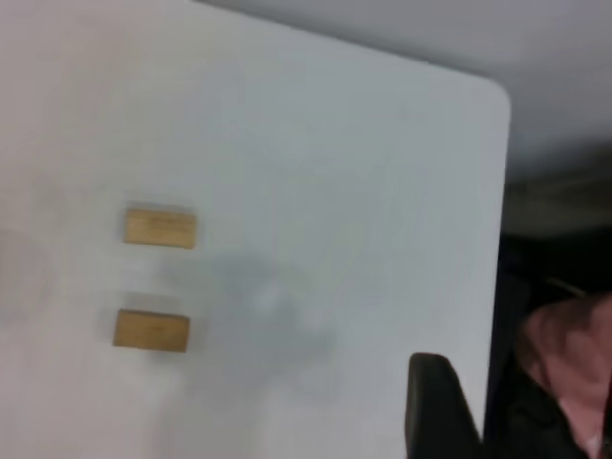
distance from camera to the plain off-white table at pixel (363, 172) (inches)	24
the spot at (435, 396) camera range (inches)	4
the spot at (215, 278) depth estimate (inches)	22
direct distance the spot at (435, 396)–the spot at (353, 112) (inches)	21
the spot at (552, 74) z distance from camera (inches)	26
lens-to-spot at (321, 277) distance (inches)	23
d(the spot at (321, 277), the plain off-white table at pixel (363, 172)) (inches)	5
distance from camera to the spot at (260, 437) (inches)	21
